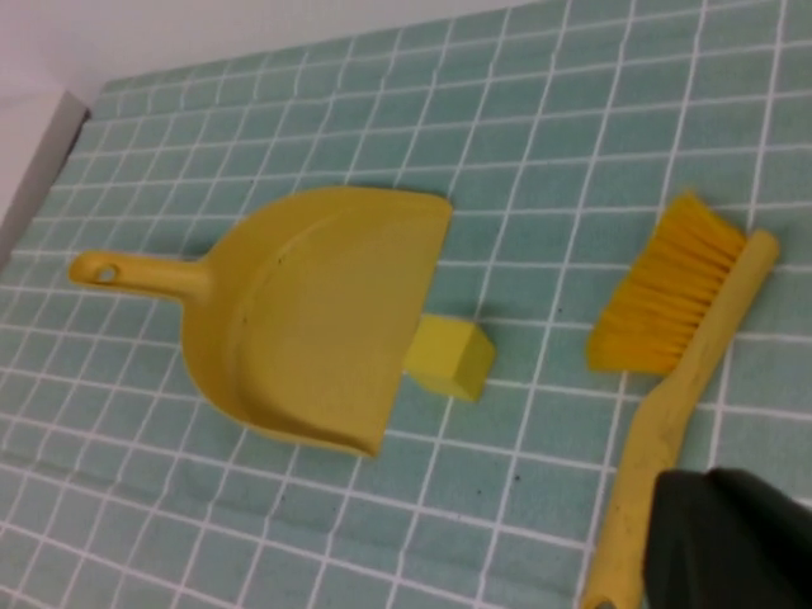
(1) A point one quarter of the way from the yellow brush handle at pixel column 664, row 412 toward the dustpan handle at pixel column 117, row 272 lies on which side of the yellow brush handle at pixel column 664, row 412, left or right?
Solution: left
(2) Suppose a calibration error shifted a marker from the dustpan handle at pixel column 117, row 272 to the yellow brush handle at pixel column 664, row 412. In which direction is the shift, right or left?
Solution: right
